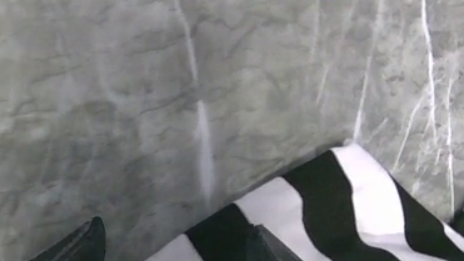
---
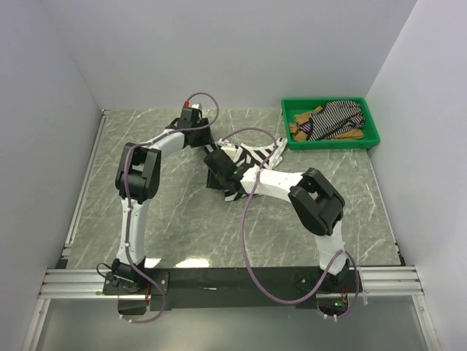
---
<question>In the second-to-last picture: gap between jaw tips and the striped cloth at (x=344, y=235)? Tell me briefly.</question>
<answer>6.9 centimetres away.</answer>
